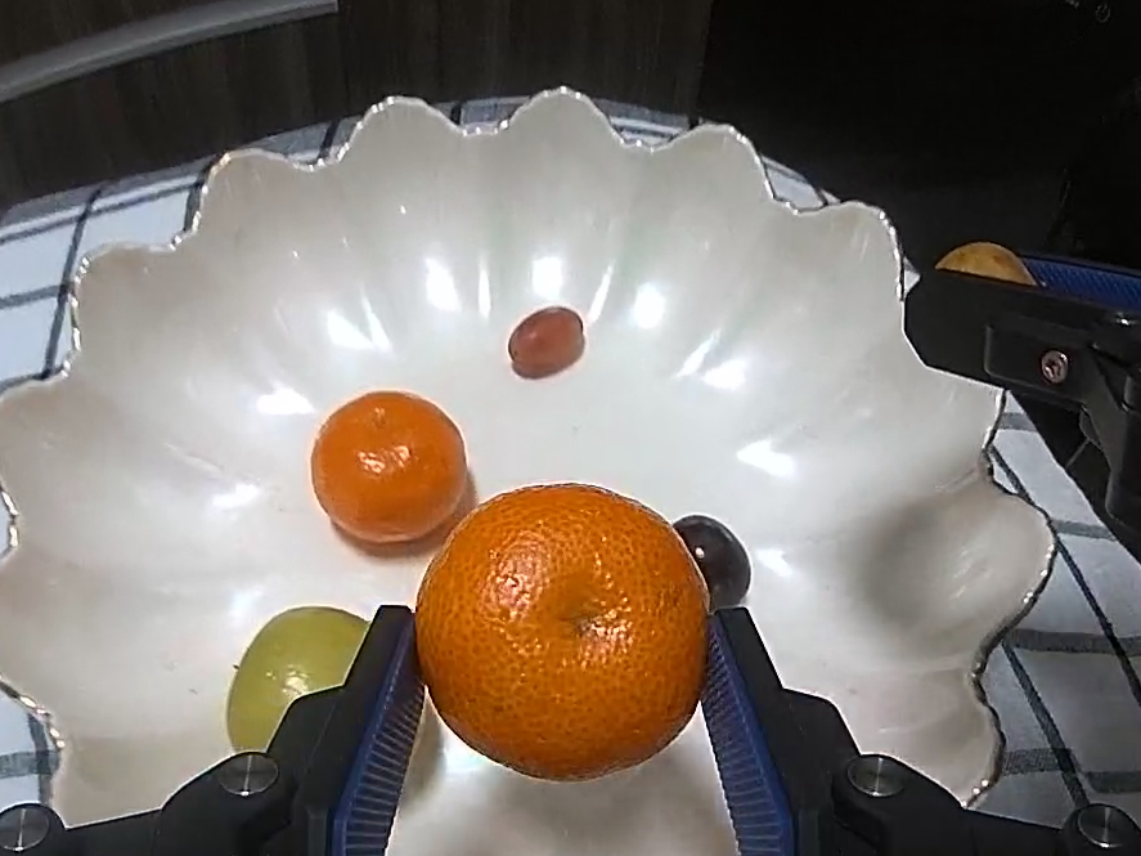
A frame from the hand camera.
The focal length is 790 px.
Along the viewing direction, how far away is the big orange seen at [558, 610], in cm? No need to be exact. 11cm
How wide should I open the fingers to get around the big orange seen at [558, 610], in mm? 42mm
